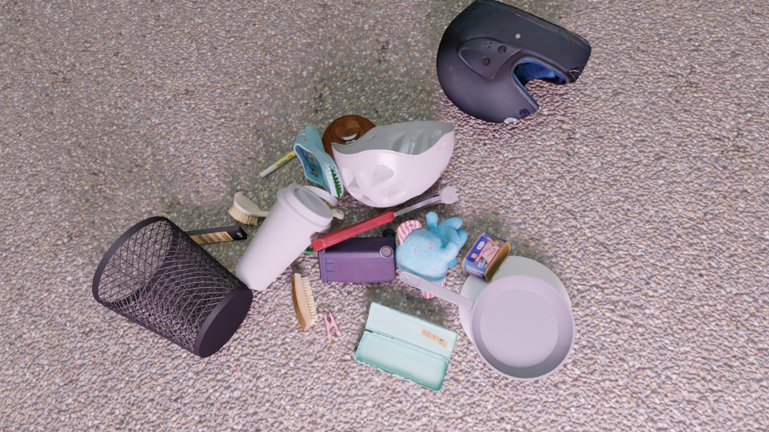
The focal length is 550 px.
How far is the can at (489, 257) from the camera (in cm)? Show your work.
Edge pixels: (498, 237), (473, 275)
Real span ~ 9.5 cm
Apparent span = sqrt((498 - 473)**2 + (275 - 237)**2) = 45 px
Depth = focal length * real span / apparent span = 550 * 9.5 / 45 = 116.1 cm
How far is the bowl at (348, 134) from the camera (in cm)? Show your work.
Edge pixels: (324, 150), (367, 119)
Real span ~ 12.7 cm
Apparent span = sqrt((367 - 324)**2 + (150 - 119)**2) = 53 px
Depth = focal length * real span / apparent span = 550 * 12.7 / 53 = 131.8 cm
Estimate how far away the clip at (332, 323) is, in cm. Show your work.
Edge pixels: (328, 311), (338, 336)
Real span ~ 5.8 cm
Apparent span = sqrt((338 - 328)**2 + (336 - 311)**2) = 27 px
Depth = focal length * real span / apparent span = 550 * 5.8 / 27 = 118.1 cm
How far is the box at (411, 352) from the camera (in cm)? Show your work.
Edge pixels: (364, 331), (449, 363)
Real span ~ 18.3 cm
Apparent span = sqrt((449 - 364)**2 + (363 - 331)**2) = 91 px
Depth = focal length * real span / apparent span = 550 * 18.3 / 91 = 110.6 cm
